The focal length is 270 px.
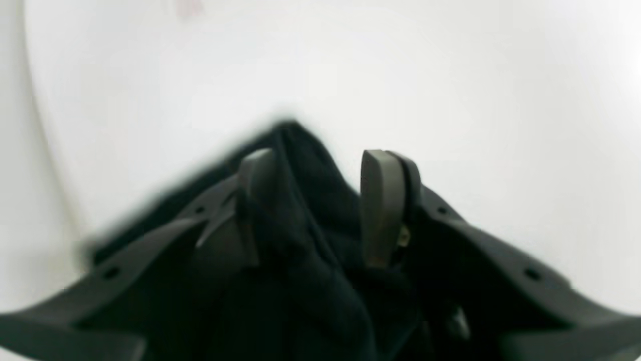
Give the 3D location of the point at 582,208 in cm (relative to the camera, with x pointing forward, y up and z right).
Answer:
(15.7, -1.4, 15.0)

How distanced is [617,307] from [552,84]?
0.450 feet

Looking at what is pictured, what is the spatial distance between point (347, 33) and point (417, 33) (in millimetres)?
43

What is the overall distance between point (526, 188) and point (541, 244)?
36mm

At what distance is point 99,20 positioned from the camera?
0.697 ft

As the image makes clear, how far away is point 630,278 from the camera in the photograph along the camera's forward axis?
0.15 metres

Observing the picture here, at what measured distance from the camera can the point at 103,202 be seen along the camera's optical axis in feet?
0.76

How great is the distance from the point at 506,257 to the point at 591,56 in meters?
0.16

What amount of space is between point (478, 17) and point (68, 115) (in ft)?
1.05

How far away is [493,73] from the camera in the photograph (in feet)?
0.52

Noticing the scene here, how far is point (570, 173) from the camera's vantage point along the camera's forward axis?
0.16 m

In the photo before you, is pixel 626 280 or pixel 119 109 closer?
pixel 626 280

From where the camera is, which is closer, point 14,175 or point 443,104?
point 443,104

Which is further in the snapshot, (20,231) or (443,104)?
(20,231)

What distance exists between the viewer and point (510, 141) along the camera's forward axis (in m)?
0.16

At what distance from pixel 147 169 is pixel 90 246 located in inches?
3.89

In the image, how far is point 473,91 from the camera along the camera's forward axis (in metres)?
0.16

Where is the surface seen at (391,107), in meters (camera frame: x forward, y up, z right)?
(0.173, 0.049, 0.042)

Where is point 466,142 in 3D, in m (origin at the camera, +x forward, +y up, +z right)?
(0.166, 0.025, 0.086)

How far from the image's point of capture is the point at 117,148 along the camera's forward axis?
0.732 ft

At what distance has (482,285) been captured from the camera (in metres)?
0.06
